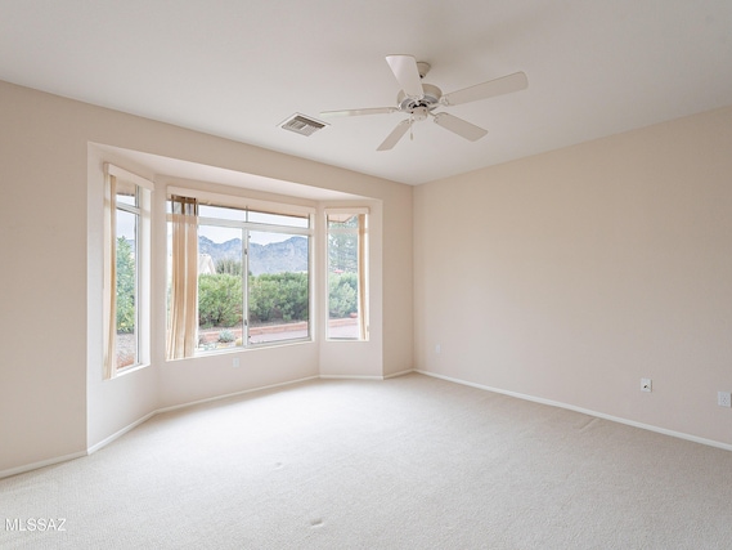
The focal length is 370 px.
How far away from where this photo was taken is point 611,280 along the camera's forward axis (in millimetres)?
3604

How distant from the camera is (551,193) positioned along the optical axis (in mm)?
4027

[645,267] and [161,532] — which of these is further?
[645,267]

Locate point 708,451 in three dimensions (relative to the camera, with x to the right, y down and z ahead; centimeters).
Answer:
(270, 139, 292)

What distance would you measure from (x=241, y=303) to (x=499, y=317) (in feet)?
10.4

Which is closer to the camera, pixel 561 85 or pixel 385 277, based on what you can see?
pixel 561 85

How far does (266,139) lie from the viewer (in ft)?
12.1

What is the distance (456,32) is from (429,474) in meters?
2.81

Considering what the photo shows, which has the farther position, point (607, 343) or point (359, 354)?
point (359, 354)

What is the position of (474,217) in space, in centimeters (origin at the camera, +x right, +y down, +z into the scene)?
(139, -75, 475)

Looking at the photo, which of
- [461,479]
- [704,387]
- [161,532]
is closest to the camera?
[161,532]

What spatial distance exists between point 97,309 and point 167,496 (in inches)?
63.3

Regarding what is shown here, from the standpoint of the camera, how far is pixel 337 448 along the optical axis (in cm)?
297

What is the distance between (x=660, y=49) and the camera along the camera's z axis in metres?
2.22

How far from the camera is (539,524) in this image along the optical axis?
2061 mm

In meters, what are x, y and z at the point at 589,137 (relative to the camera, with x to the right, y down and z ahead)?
(2.21, -1.36, 3.64)

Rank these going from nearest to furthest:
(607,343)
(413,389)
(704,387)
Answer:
(704,387), (607,343), (413,389)

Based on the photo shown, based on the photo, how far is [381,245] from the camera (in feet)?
16.8

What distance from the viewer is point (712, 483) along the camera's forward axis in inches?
96.9

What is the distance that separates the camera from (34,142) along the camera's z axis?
2673mm

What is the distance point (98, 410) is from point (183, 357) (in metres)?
1.04

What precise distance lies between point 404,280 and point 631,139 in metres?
3.04

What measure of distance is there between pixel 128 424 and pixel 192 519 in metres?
1.73
